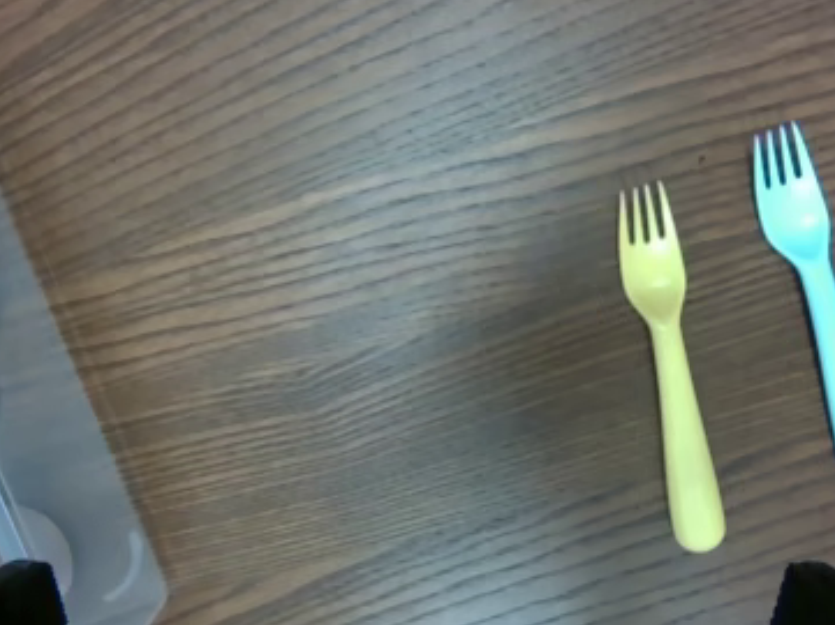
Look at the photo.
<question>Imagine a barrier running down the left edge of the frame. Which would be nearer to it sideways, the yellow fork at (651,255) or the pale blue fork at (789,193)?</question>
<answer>The yellow fork</answer>
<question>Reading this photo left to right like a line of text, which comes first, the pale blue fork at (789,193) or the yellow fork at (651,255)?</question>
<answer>The yellow fork</answer>
